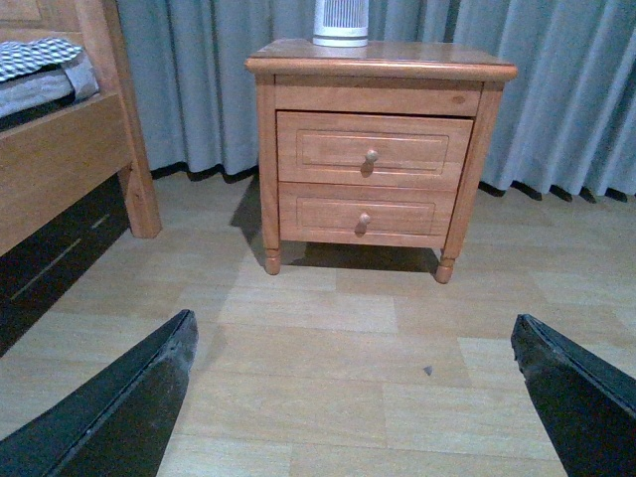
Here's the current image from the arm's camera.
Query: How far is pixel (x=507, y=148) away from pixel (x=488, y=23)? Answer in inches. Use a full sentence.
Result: Measured in 3D, the distance from pixel (x=507, y=148) to pixel (x=488, y=23) is 14.6 in.
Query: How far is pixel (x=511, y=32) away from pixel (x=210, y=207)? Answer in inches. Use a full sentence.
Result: Measured in 3D, the distance from pixel (x=511, y=32) to pixel (x=210, y=207) is 38.5 in.
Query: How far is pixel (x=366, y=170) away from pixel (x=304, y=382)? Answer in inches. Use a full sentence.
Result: Measured in 3D, the distance from pixel (x=366, y=170) to pixel (x=304, y=382) is 16.1 in.
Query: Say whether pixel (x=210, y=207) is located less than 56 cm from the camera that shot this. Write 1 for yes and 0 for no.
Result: 0
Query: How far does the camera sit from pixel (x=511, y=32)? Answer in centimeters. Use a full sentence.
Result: The z-distance from the camera to pixel (x=511, y=32) is 101.1 cm.
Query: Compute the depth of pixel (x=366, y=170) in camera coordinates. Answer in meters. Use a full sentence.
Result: Along the camera's viewing axis, pixel (x=366, y=170) is 0.774 m out.
